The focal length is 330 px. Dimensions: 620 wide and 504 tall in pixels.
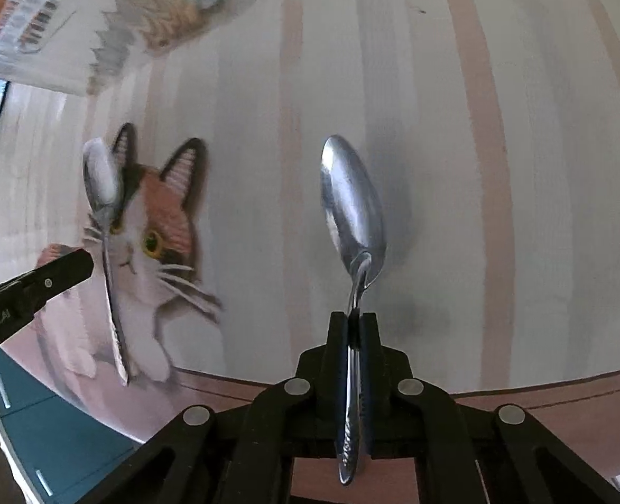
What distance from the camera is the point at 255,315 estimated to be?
0.194m

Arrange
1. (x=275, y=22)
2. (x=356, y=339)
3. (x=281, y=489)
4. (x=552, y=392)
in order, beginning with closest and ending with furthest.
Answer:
(x=281, y=489) → (x=356, y=339) → (x=552, y=392) → (x=275, y=22)

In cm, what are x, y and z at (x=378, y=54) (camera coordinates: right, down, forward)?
(3.6, -11.2, 15.8)

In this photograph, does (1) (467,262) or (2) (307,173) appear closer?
(1) (467,262)

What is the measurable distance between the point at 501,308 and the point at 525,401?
60 mm

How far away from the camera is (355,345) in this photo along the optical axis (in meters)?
0.110

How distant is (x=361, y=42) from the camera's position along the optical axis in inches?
6.34

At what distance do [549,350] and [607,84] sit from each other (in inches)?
6.29

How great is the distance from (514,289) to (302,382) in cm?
12.2

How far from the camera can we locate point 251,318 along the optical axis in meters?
0.195

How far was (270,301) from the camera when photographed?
190mm

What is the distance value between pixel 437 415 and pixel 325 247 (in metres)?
0.120

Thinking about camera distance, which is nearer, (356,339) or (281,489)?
(281,489)

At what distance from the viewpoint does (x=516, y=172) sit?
0.450 ft

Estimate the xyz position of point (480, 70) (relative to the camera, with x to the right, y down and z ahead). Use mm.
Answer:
(90, -99, 139)

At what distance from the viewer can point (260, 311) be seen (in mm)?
192

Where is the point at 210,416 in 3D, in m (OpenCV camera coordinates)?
(-0.025, 0.040, 0.070)

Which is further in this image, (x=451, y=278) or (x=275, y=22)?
(x=275, y=22)

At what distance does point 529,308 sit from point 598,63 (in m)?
0.154

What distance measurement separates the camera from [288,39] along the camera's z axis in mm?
177

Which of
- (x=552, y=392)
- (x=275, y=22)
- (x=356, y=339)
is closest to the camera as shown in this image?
(x=356, y=339)

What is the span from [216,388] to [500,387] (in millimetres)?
183

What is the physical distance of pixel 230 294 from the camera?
200 millimetres
